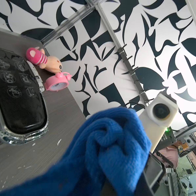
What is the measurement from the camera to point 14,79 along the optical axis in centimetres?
27.0

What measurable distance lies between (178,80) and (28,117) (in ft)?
2.641

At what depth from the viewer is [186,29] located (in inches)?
22.60

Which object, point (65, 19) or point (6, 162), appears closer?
point (6, 162)

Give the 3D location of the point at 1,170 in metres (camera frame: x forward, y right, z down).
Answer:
(0.400, -0.267, 0.197)

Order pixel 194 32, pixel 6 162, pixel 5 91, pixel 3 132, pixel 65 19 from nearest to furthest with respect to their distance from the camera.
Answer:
pixel 3 132
pixel 5 91
pixel 6 162
pixel 194 32
pixel 65 19

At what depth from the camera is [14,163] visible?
0.430 meters

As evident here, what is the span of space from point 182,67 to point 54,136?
84.5 cm

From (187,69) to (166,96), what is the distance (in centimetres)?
72.1

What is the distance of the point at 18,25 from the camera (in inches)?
27.36

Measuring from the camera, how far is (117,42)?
716 mm

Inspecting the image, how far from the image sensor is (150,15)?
2.075 feet

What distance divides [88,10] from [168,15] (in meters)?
0.520

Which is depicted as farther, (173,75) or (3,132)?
(173,75)

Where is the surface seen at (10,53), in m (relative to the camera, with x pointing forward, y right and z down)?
(0.301, -0.192, -0.095)

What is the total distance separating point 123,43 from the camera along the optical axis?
0.727 metres

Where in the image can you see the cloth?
(113, 144)

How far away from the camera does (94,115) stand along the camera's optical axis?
9.7cm
